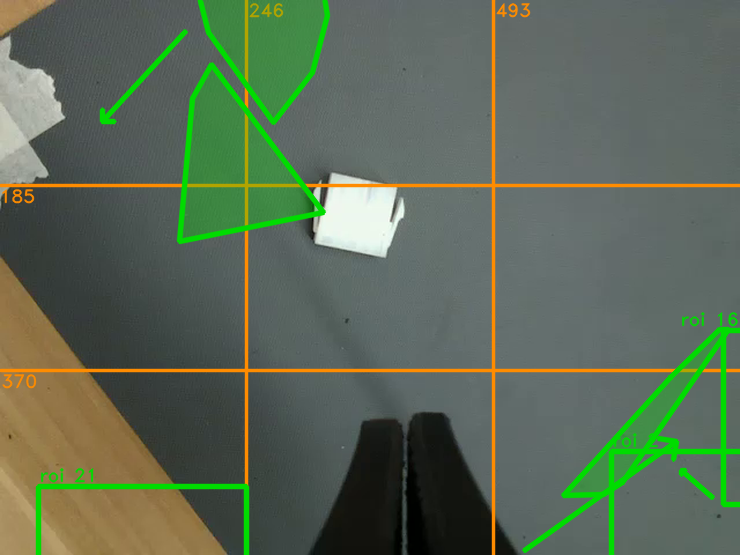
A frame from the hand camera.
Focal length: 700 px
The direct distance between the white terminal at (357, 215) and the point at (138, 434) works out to 11 cm.
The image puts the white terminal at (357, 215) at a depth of 23 cm.
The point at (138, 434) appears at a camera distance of 24 cm.
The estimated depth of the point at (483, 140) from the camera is 25 cm.
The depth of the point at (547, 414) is 26 cm.
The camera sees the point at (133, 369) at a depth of 24 cm.
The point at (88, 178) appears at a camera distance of 23 cm.
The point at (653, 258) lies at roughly 26 cm from the camera.
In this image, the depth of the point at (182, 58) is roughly 23 cm.
